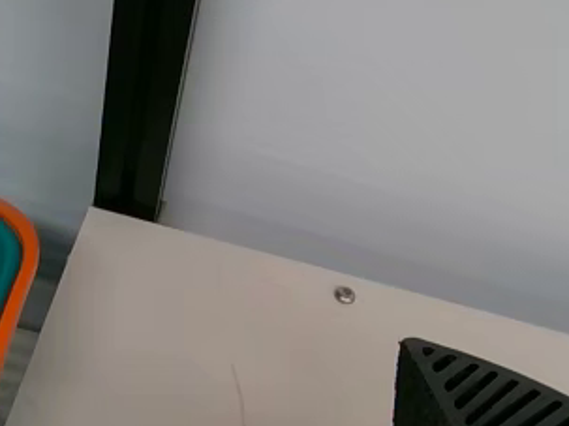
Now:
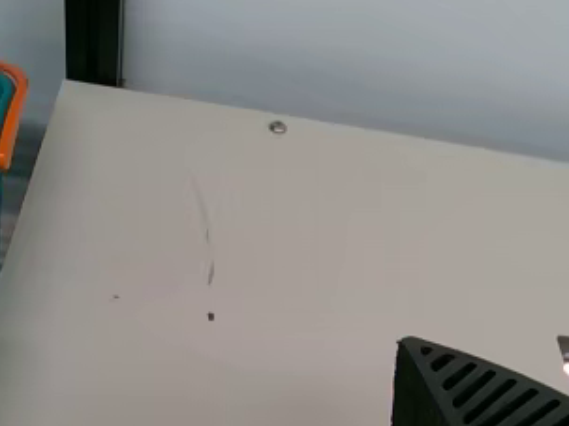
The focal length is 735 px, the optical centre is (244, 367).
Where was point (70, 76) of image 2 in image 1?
[98, 201]
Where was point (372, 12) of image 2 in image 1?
[476, 164]
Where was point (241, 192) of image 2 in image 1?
[292, 390]
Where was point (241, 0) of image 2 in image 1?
[317, 134]
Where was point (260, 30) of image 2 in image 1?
[335, 168]
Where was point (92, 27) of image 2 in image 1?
[132, 151]
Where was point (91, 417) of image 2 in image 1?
out of view
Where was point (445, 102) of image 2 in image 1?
[544, 268]
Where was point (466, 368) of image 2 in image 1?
on the gripper
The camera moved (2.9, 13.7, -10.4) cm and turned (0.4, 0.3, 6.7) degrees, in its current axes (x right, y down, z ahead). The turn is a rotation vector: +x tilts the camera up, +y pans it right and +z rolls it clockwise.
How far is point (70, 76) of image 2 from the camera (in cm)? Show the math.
In image 1: (98, 201)
Lens distortion: small
With the camera's turn undone = (98, 201) rotated by (-0.4, -0.3, -6.7) degrees = (76, 225)
Disparity in y = 225 - 76 = 149 px
Pixels from centre = 225 - 367 = -142 px
Depth = (focal length × move down - pixels from centre × move ahead) / disparity = (735 × 13.7 - (-142) × (-10.4)) / 149 = (10069.5 - 1476.8) / 149 = 8592.7 / 149 = 57.7 cm
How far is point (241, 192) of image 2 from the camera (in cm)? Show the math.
In image 1: (292, 390)
Lens distortion: small
With the camera's turn undone = (292, 390) rotated by (-0.4, -0.3, -6.7) degrees = (291, 390)
Disparity in y = 390 - 192 = 198 px
Pixels from centre = 390 - 367 = 23 px
Depth = (focal length × move down - pixels from centre × move ahead) / disparity = (735 × 13.7 - 23 × (-10.4)) / 198 = (10069.5 - (-239.2)) / 198 = 10308.7 / 198 = 52.1 cm
